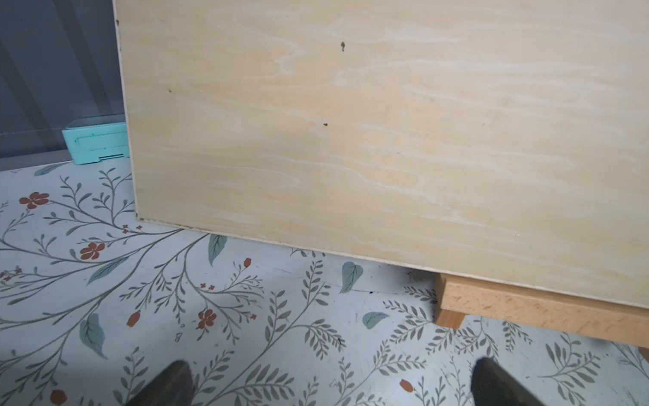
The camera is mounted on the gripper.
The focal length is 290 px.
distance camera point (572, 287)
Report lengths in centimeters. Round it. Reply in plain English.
Somewhere near 19 cm.

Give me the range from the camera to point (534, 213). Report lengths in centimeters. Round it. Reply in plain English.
Around 19 cm.

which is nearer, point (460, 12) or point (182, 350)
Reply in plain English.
Closer: point (460, 12)

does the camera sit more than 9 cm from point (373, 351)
Yes.

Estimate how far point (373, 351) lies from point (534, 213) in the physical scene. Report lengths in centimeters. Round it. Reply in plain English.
The distance is about 14 cm.

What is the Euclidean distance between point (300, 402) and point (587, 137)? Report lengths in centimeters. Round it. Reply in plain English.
About 23 cm.

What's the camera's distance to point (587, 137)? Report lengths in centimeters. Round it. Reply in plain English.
Roughly 17 cm from the viewpoint.

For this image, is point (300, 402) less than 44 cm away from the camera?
Yes.

